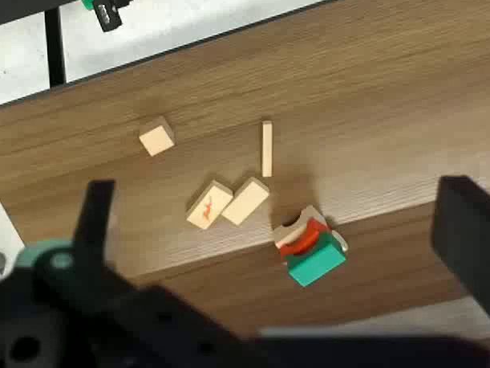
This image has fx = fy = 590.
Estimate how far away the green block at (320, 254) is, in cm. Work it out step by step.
Actual size ≈ 6.9 cm
Edges: (291, 275), (338, 243)
Size in the image = √((338 − 291)² + (275 − 243)²) = 57 px
Distance = focal length × actual size / size in the image = 590 × 6.9 / 57 = 71.4 cm
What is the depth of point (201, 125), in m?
0.69
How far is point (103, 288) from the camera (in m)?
0.10
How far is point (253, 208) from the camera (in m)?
0.73
